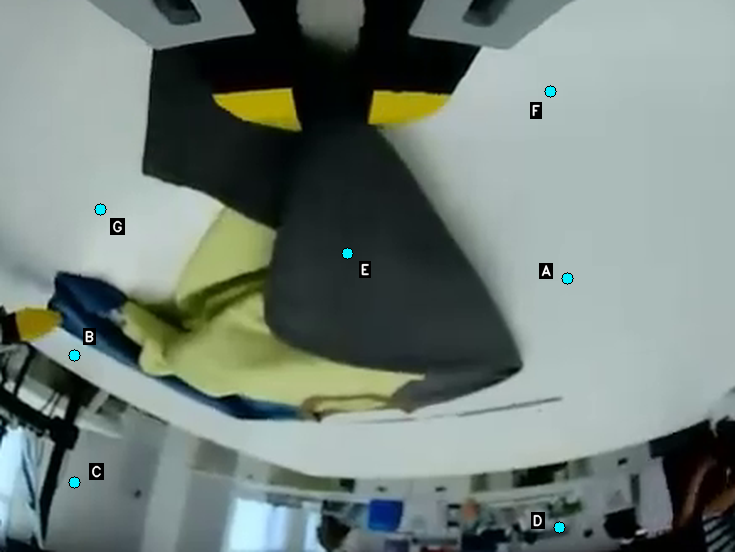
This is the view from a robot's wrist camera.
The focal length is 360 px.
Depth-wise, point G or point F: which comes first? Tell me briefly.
Point F, by the look of it.

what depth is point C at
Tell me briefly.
249.5 centimeters.

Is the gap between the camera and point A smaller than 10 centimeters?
no

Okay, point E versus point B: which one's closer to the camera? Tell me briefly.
Point E is closer to the camera.

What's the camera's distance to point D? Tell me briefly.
Looks like 362.1 centimeters.

